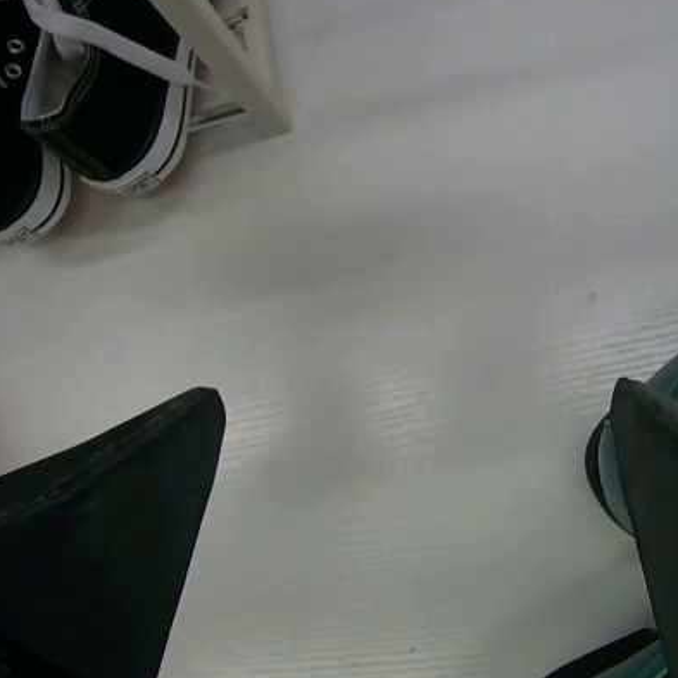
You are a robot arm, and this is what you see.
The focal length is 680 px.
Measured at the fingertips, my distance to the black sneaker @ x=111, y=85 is 28.2 centimetres.
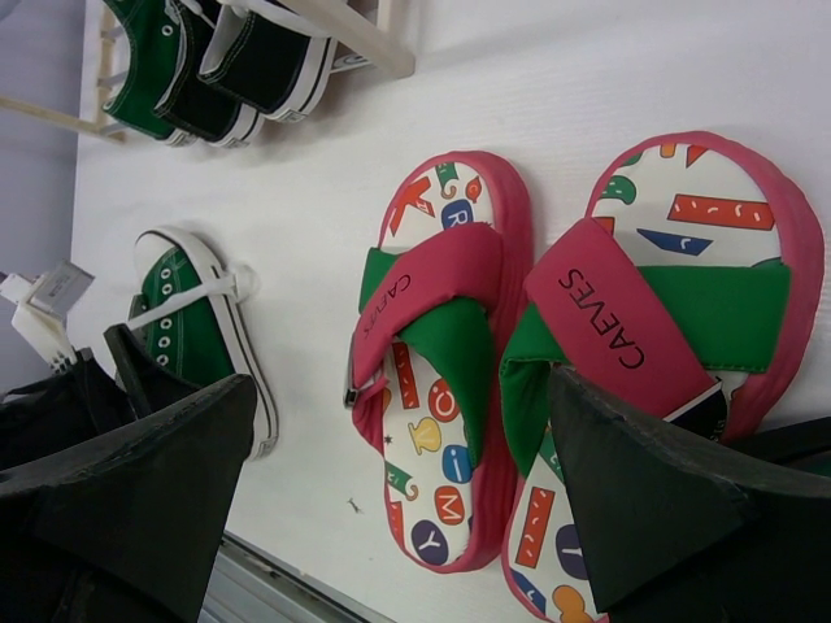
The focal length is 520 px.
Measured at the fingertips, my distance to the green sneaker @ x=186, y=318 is 35.5 centimetres.
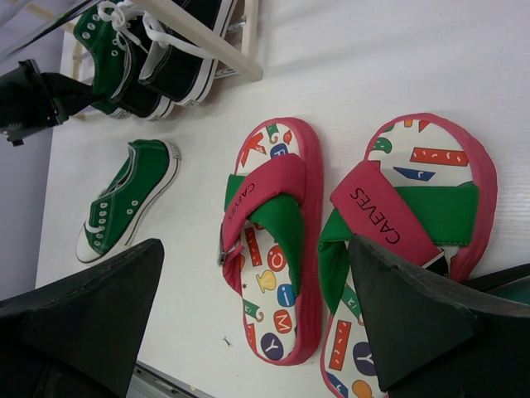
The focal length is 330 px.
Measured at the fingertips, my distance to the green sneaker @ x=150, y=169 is 34.1 centimetres.
